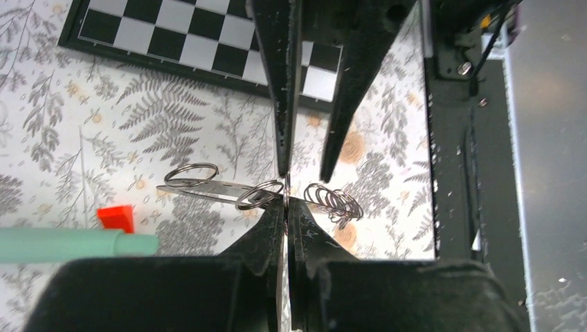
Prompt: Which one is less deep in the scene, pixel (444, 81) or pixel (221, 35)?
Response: Pixel (221, 35) is the nearer one.

